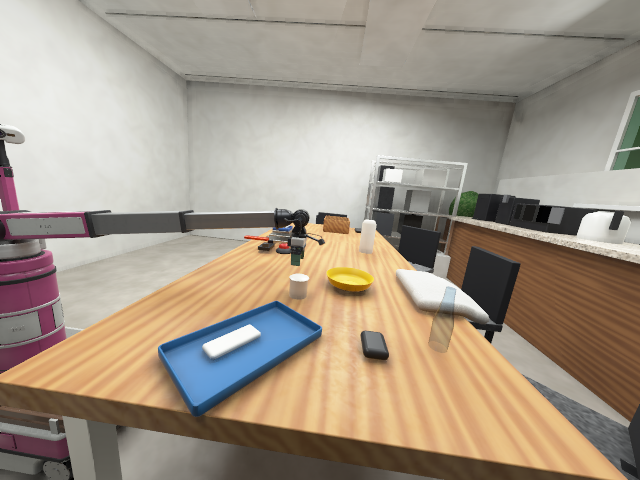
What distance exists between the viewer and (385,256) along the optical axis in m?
1.65

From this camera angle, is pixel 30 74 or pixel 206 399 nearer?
pixel 206 399

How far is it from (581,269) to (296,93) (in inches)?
178.26

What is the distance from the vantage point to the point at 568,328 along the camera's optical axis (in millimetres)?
1752

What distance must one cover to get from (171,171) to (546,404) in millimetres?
5144

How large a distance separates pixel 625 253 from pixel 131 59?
555.8cm

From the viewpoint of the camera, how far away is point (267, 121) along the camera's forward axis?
4.29 metres

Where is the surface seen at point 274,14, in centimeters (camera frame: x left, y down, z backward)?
(49.3, -244.2, -242.9)

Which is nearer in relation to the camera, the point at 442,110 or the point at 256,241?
the point at 256,241

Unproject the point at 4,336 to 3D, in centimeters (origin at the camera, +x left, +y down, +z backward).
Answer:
(131.1, 40.1, -93.2)

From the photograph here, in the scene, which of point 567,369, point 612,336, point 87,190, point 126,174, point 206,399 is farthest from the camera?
point 126,174

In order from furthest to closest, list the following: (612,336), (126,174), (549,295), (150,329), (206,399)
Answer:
1. (126,174)
2. (549,295)
3. (612,336)
4. (150,329)
5. (206,399)

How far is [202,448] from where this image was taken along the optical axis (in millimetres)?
1015

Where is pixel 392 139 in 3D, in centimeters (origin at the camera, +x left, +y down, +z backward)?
(-135.1, -187.3, -418.1)

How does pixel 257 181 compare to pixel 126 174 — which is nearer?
pixel 126 174

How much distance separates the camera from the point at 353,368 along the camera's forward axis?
56.0 cm

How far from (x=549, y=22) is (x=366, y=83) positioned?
218.0 centimetres

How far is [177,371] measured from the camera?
0.50 m

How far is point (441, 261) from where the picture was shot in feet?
11.75

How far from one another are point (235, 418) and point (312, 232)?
1.96 metres

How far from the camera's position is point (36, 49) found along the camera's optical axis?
2.21 metres

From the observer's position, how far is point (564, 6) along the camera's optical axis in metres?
2.01

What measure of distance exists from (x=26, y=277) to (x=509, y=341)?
128.84 inches
